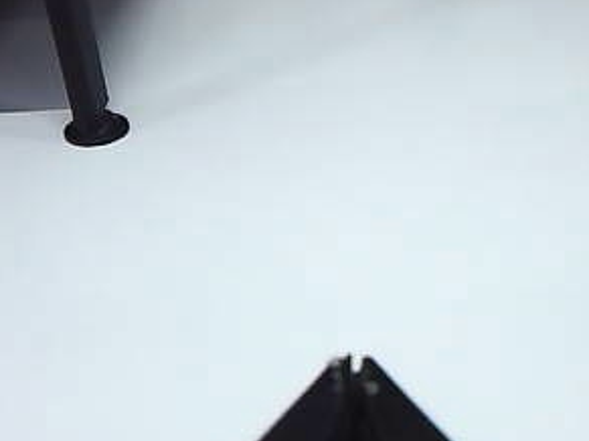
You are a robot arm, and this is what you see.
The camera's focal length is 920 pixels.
<question>Where along the depth axis is pixel (511, 170), counting from the camera (cm)?</question>
<answer>Approx. 36.9 centimeters.</answer>
<question>Next: pixel (438, 33) or pixel (573, 391), which is closer to the camera?</question>
<answer>Pixel (573, 391).</answer>
<question>Which one is less deep in the scene, pixel (545, 104) or pixel (498, 211)?</question>
<answer>Pixel (498, 211).</answer>
<question>what depth is pixel (3, 292) at
In cm, please.</question>
<answer>Approx. 32.9 centimeters.</answer>
<question>Is pixel (1, 219) less than 20 centimeters away from where the picture was taken?</question>
<answer>No.</answer>
<question>What is the distance between pixel (545, 104) and pixel (438, 33), measured point to point (cm)?</question>
<answer>Approx. 9.5 centimeters.</answer>
<question>How far do you reckon pixel (1, 219) is from pixel (3, 292) (cm)?</question>
<answer>Approx. 4.8 centimeters.</answer>
